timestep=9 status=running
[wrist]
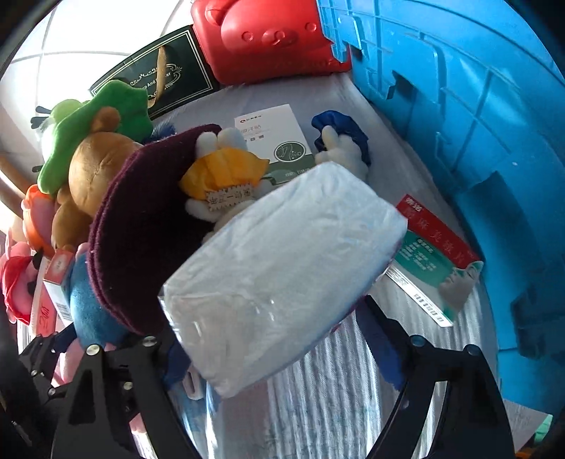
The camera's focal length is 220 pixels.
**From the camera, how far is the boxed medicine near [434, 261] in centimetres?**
Approx. 14.7 centimeters.

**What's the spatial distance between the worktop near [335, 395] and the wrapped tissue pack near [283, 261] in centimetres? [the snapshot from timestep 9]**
Approx. 14.0 centimeters.

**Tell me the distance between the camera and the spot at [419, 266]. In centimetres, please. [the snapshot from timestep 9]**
Approx. 14.9 centimeters.

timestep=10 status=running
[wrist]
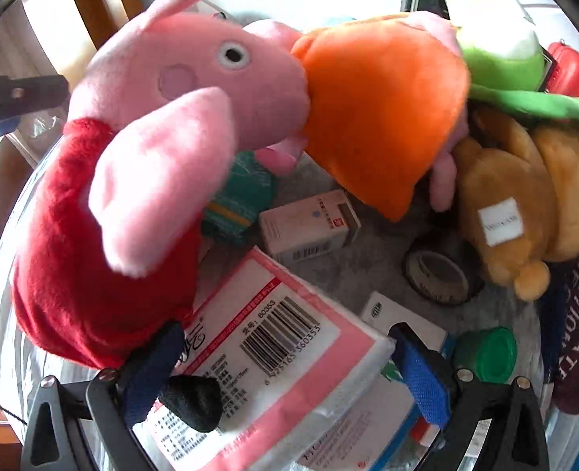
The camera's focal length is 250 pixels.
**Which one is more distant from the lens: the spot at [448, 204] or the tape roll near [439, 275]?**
The tape roll near [439, 275].

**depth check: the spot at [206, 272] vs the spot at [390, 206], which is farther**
The spot at [206, 272].

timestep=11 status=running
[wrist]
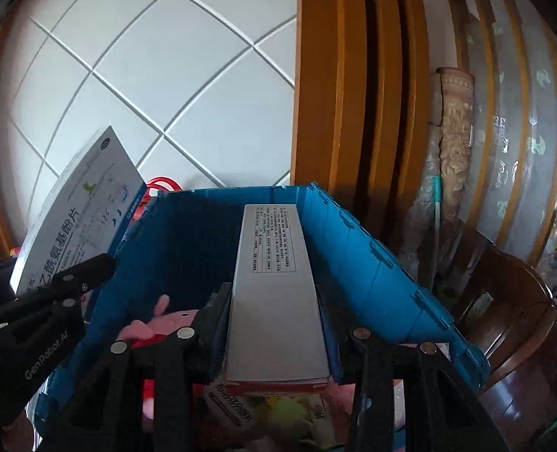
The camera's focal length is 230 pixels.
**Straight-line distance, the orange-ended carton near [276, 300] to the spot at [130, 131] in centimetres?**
Approx. 81.5 centimeters.

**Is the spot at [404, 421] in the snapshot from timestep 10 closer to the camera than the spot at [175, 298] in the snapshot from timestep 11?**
Yes.

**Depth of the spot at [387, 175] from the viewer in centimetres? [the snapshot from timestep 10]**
Approx. 11.8 centimeters.

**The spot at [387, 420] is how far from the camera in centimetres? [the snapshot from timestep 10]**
Approx. 12.0 centimeters.

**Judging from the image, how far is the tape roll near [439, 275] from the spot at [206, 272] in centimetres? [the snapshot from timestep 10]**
Approx. 16.9 centimeters.

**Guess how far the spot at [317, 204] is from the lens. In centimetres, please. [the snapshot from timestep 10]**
Approx. 15.9 centimeters.

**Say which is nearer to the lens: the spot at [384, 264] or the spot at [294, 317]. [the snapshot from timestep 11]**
The spot at [294, 317].

